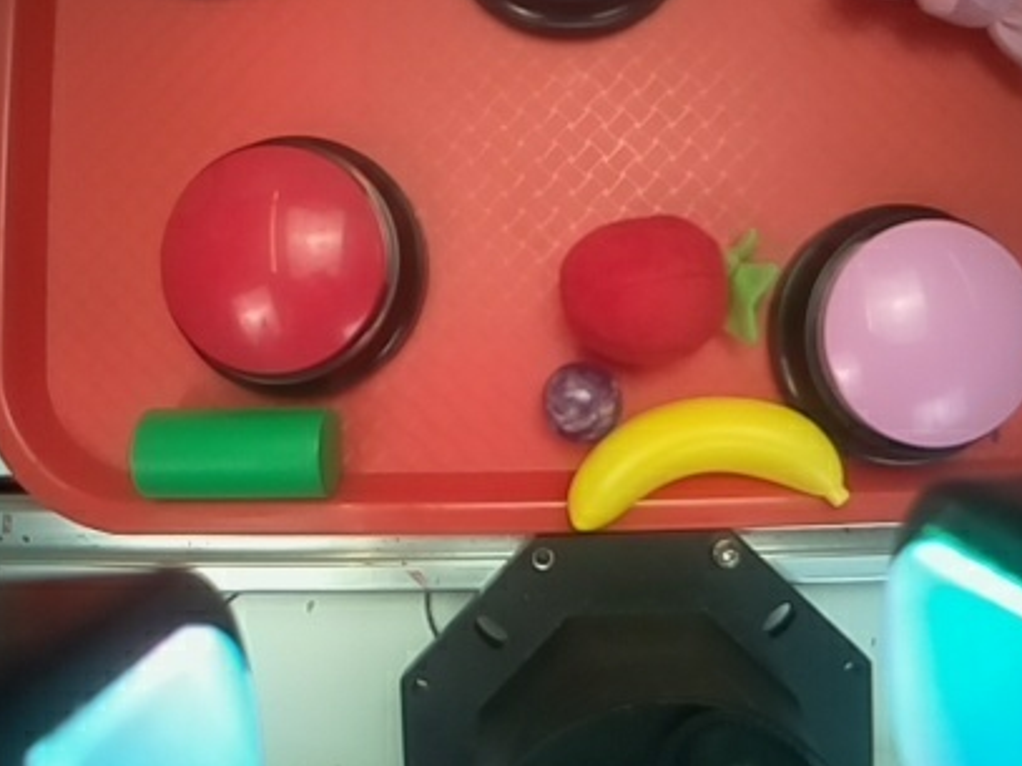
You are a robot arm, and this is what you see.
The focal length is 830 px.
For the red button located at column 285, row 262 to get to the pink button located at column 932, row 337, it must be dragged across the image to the right.
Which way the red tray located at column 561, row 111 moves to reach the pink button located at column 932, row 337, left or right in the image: right.
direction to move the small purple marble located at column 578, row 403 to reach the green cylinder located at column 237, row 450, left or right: left
